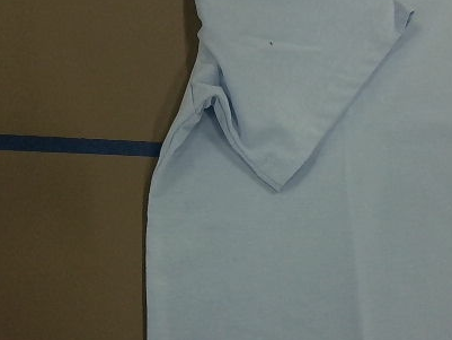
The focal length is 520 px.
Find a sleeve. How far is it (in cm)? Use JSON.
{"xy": [295, 32], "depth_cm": 38.6}
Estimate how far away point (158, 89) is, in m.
0.35
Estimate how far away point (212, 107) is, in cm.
35.5
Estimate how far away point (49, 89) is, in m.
0.34
